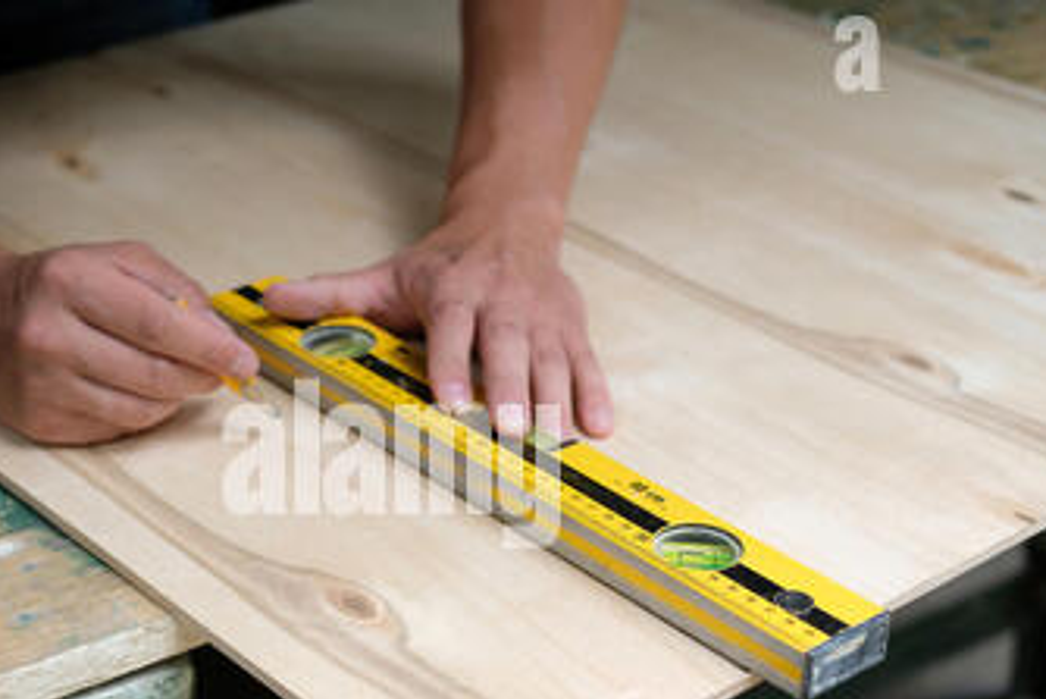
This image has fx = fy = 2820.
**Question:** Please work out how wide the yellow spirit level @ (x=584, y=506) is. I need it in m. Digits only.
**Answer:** 0.05

